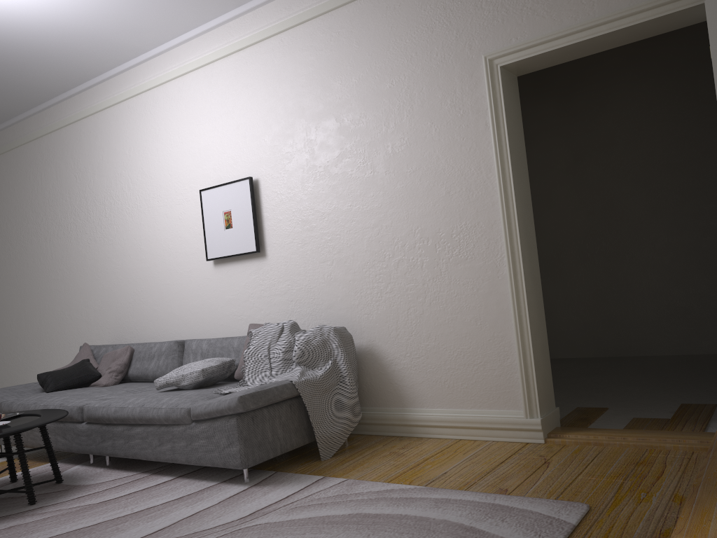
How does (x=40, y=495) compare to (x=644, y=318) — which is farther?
(x=644, y=318)

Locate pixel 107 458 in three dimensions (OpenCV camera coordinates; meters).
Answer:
(-1.81, 1.24, 4.08)

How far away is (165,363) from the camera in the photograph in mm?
4795

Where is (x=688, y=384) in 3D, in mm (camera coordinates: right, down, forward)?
(2332, 880, 4736)

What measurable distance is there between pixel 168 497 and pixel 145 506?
14cm

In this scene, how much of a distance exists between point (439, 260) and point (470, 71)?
1.15 metres

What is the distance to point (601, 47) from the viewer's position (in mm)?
3464

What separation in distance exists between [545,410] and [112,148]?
4.48 meters

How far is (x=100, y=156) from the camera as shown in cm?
583

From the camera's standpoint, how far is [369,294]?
417cm

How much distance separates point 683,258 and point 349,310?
147 inches

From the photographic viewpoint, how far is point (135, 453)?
377cm

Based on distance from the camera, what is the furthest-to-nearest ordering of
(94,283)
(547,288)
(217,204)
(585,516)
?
(547,288) → (94,283) → (217,204) → (585,516)

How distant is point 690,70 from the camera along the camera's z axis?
6065 mm

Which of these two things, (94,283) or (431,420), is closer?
(431,420)

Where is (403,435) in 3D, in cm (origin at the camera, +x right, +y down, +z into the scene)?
(13, 108, 404)

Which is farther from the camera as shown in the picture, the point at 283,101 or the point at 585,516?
the point at 283,101

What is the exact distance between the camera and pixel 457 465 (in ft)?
10.8

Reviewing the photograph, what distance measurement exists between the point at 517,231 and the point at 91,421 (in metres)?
2.95

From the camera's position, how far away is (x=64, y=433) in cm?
420

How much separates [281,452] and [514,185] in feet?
6.66

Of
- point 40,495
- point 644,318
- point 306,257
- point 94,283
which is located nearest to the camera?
point 40,495

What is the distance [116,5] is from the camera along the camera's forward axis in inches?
175
